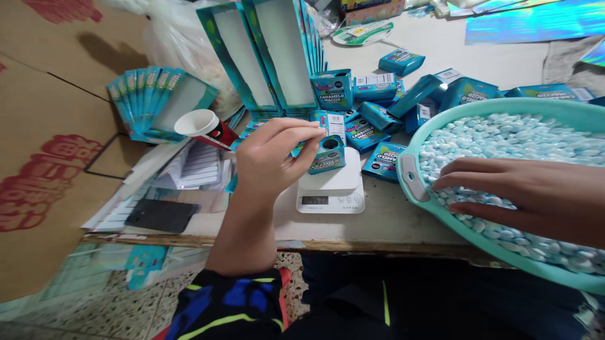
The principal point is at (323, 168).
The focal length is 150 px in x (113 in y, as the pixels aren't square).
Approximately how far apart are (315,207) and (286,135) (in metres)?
0.21

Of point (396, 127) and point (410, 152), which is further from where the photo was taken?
point (396, 127)

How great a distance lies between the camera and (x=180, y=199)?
38.9cm

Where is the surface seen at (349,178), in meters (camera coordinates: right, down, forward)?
(0.051, 0.025, 0.296)

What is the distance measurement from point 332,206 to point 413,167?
0.540ft

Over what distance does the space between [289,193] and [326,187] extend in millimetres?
91

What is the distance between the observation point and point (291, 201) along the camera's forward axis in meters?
0.32

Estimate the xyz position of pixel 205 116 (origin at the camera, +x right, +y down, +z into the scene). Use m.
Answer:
(-0.243, -0.144, 0.311)

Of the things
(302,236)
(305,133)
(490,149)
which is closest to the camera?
(305,133)

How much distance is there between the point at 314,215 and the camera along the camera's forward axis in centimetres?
30.2

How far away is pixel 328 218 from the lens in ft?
0.97

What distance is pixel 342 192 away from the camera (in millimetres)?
292

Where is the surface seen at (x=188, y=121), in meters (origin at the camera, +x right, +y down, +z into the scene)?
(-0.283, -0.132, 0.315)

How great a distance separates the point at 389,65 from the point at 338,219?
1.876ft

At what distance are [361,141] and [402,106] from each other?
0.12 m

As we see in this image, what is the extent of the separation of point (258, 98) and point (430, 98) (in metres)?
0.43

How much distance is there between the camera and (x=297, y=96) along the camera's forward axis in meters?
0.38

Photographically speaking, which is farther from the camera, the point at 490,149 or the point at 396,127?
the point at 396,127

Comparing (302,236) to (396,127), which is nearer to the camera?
(302,236)

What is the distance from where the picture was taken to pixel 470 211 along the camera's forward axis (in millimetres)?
152

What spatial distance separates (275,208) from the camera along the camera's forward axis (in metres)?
0.32

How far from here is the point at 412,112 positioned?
1.028 ft

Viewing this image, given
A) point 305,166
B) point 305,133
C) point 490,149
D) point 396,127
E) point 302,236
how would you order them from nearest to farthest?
point 305,133 → point 305,166 → point 490,149 → point 302,236 → point 396,127
